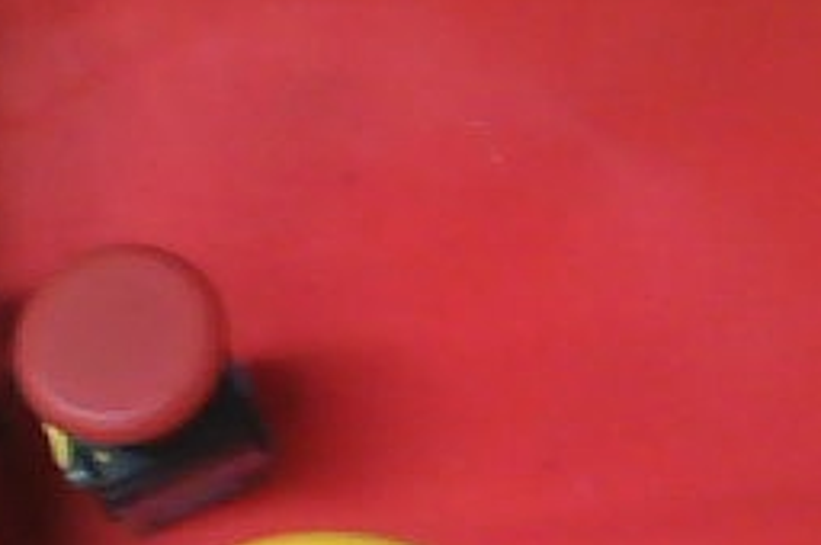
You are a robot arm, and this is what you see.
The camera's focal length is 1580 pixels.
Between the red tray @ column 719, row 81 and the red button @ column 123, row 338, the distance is 17.5 centimetres.
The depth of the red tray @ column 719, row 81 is 37.9 centimetres.
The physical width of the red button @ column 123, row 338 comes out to 3.8 centimetres.
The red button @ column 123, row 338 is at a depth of 28.2 centimetres.
